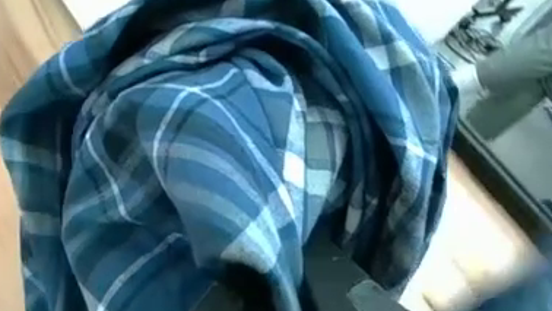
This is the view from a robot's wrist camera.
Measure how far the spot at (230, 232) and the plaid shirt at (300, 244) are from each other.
0.6 inches
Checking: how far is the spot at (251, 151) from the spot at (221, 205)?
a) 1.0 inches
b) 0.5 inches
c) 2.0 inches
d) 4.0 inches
b
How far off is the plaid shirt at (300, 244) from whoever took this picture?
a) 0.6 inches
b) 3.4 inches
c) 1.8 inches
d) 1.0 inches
b
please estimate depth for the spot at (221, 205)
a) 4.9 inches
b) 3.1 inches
b
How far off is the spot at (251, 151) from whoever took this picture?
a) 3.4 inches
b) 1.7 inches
a
